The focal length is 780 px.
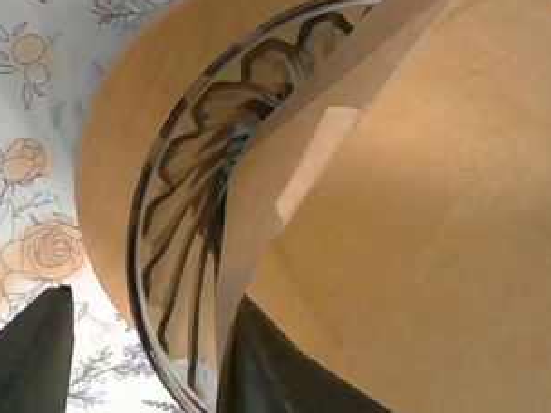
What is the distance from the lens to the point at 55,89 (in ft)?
0.978

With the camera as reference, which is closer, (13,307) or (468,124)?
(468,124)

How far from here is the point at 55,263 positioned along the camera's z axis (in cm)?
31.7

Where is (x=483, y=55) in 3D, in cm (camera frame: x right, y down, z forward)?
(3.8, -2.8, 15.3)

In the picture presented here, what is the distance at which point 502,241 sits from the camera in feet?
0.555

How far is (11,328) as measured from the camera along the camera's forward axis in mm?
114

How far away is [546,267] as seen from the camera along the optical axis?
0.169 meters

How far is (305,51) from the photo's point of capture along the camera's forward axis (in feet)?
0.542

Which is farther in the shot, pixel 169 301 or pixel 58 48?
pixel 58 48

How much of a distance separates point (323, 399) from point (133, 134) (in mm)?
128

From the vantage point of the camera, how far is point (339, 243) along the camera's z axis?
0.170 m

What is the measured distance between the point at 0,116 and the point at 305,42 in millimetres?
173

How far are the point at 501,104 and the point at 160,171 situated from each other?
6.8 cm

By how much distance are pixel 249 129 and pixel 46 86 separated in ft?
0.513

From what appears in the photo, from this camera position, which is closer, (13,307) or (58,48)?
(58,48)

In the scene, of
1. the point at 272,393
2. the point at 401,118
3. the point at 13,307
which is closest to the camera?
the point at 272,393

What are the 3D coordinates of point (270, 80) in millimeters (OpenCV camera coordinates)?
(-2, -26, 166)

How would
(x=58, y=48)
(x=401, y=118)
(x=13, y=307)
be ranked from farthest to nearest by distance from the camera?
(x=13, y=307) → (x=58, y=48) → (x=401, y=118)

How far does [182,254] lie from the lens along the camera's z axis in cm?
16.6

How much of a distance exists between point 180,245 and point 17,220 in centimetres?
16.5

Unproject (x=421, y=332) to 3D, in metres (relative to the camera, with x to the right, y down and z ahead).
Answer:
(0.030, 0.027, 0.170)

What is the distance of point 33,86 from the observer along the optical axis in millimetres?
295

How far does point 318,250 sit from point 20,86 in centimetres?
17.3
